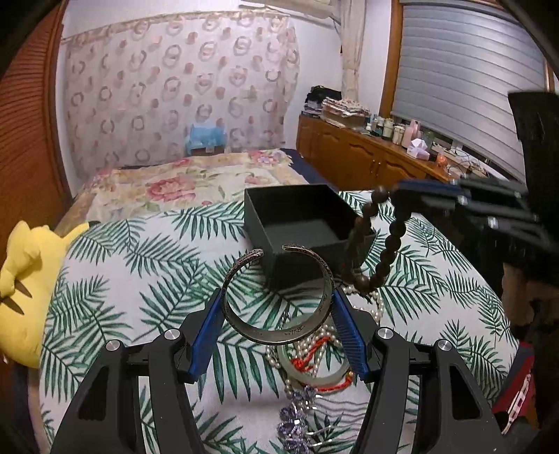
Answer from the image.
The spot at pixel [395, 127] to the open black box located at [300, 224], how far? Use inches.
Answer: 63.8 in.
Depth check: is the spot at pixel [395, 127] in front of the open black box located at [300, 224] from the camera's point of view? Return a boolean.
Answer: False
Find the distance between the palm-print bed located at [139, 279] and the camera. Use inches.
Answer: 8.4 in.
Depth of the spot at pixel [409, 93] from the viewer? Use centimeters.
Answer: 127.2 cm.
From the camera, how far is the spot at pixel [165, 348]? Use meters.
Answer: 0.063 m.
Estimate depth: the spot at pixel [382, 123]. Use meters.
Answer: 1.518 m.
